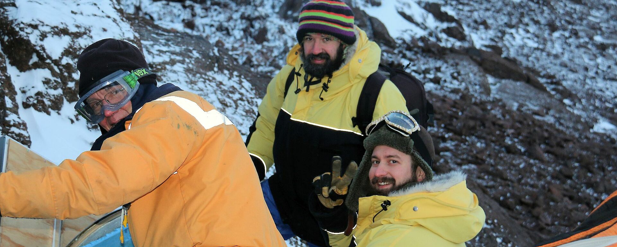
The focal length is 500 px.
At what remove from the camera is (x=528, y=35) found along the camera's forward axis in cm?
1246

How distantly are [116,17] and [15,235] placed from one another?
3751 mm

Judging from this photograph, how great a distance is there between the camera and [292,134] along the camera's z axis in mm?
3527

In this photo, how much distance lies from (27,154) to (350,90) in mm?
1960

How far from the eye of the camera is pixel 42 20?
15.1 feet

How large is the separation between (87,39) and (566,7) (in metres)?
13.5

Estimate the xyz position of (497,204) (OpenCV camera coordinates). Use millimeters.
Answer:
(2557, 1095, 6812)

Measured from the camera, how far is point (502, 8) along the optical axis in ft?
43.5

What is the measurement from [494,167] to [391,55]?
3.30m

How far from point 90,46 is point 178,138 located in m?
0.68

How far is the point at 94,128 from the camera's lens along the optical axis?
4.38m

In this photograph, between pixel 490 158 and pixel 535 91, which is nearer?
pixel 490 158

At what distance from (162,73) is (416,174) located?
3.85m

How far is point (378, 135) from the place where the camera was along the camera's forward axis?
2988 millimetres

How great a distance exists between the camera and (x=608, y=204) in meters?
2.22

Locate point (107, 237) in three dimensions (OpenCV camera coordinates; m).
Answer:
(-1.01, 0.57, 2.54)

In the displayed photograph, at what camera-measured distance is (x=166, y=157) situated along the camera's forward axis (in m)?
1.80

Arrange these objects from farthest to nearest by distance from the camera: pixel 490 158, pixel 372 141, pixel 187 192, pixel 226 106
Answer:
1. pixel 490 158
2. pixel 226 106
3. pixel 372 141
4. pixel 187 192

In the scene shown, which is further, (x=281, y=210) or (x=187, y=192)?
(x=281, y=210)

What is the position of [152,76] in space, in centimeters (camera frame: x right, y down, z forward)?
(-70, -21, 227)

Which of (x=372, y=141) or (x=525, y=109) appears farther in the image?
(x=525, y=109)

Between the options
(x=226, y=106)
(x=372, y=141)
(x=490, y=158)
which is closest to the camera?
(x=372, y=141)

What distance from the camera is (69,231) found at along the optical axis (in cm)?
276
